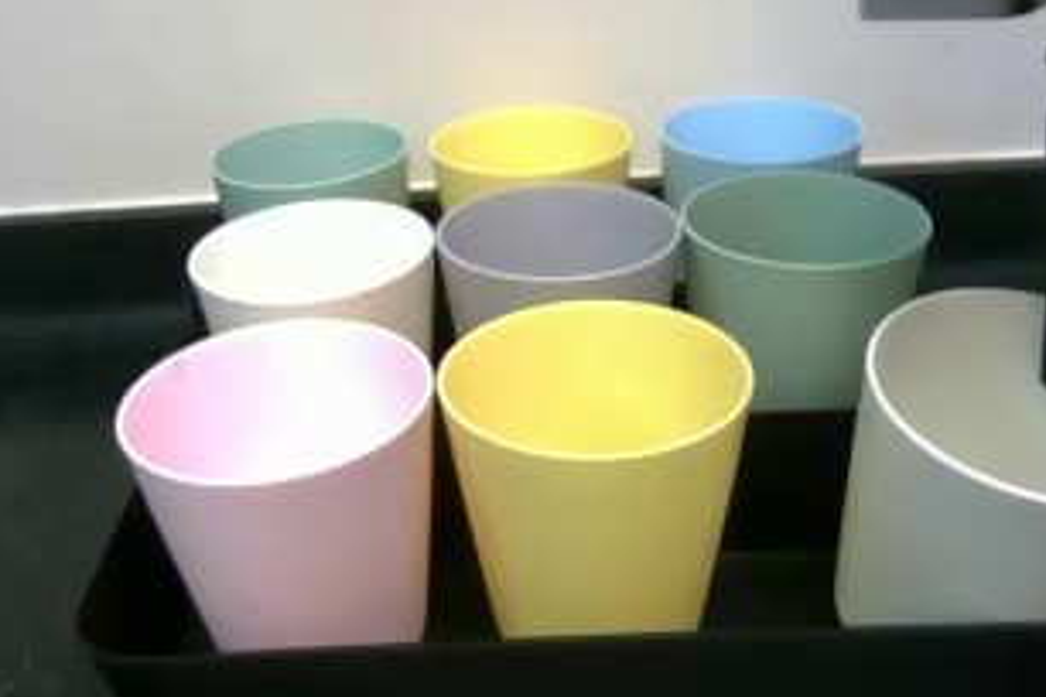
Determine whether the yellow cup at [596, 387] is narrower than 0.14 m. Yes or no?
Yes

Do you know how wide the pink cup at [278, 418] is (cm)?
The breadth of the pink cup at [278, 418] is about 6.8 cm.

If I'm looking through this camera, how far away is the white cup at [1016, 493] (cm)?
The estimated depth of the white cup at [1016, 493] from the camera is 23.9 cm.

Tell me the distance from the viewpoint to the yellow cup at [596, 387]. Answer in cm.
The z-distance from the camera to the yellow cup at [596, 387] is 31.6 cm.

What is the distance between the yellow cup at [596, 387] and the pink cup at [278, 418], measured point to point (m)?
As the crow flies, the yellow cup at [596, 387] to the pink cup at [278, 418] is 0.090 m.

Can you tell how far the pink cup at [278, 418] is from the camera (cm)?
Seen from the camera, the pink cup at [278, 418] lies at a depth of 31.2 cm.

